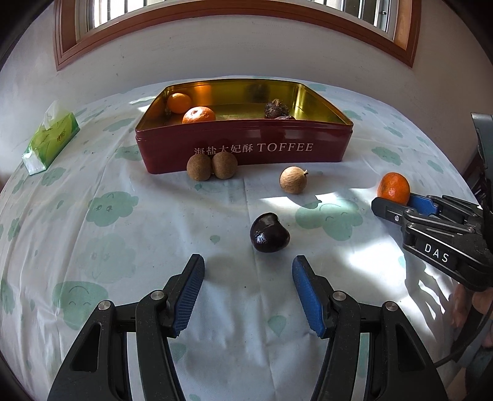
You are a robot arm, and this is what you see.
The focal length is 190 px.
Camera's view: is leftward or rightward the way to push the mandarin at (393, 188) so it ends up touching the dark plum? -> leftward
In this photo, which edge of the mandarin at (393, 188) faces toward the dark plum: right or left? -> left
